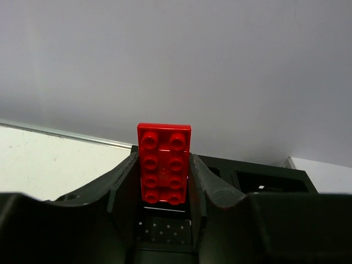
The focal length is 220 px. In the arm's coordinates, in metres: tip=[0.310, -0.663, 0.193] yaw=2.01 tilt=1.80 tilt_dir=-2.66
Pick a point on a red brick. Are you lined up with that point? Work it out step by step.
Red brick: at (164, 163)
Going straight down, the gripper lands at: (138, 261)
Error right in the image ≈ -0.002 m
Error up in the image ≈ -0.013 m, ignoring height (the point only appears above the landing spot because of the viewpoint)
Image right, in the arm's axes = (cos(yaw), sin(yaw)) = (cos(2.01), sin(2.01)) = (-0.425, 0.905)
Image up, in the arm's axes = (-sin(yaw), cos(yaw)) = (-0.905, -0.425)
Move = error right * image right + error up * image up = -0.002 * (-0.425, 0.905) + (-0.013) * (-0.905, -0.425) = (0.013, 0.004) m
Goal = tip + move = (0.310, -0.663) + (0.013, 0.004) = (0.323, -0.659) m
Distance to move = sqrt(0.013^2 + 0.004^2) = 0.014 m
Lined up (within 0.02 m)? 0.014 < 0.02, so yes
